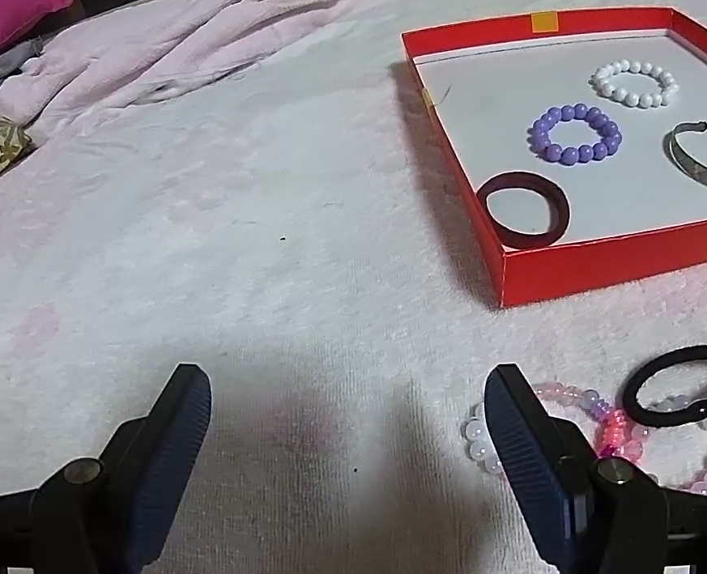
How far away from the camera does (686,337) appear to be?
178 mm

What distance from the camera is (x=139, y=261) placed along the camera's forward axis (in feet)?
0.93

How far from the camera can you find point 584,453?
0.08 m

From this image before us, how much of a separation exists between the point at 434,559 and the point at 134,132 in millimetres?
441

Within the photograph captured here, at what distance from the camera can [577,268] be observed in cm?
19.0

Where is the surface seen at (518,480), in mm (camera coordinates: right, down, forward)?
(35, 41, 95)

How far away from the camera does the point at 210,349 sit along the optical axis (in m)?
0.23

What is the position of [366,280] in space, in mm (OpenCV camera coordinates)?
(6, -3, 241)

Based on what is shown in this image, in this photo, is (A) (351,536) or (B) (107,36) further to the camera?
(B) (107,36)

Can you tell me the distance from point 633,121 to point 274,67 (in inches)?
14.05

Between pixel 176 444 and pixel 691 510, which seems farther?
pixel 176 444

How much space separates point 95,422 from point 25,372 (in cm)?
7.3

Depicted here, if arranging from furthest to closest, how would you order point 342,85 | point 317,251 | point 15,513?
point 342,85 > point 317,251 > point 15,513

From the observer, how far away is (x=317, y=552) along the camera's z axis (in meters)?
0.16

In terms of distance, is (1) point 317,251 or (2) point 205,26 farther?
(2) point 205,26

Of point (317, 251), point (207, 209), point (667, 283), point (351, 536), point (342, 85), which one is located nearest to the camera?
point (351, 536)

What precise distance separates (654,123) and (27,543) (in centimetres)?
35.1

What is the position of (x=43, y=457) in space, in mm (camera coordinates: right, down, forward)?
(-152, 88, 201)

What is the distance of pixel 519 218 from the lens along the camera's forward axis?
23.0 centimetres

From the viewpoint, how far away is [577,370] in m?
0.18

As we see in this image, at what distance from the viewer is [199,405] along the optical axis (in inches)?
4.35

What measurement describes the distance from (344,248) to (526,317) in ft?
0.33

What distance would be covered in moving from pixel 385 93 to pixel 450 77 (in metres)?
0.05
